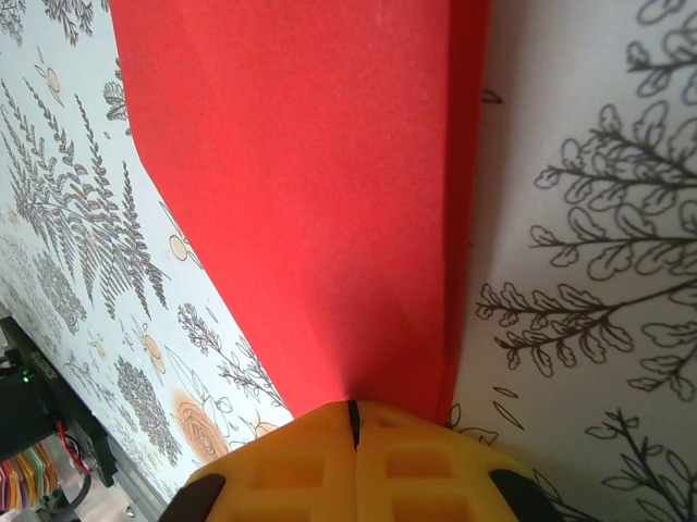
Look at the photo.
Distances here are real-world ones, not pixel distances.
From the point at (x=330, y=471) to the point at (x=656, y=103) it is 6 cm.
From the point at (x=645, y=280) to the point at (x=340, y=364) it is 6 cm.
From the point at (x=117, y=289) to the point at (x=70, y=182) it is 5 cm.
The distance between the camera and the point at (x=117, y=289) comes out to 17 cm.
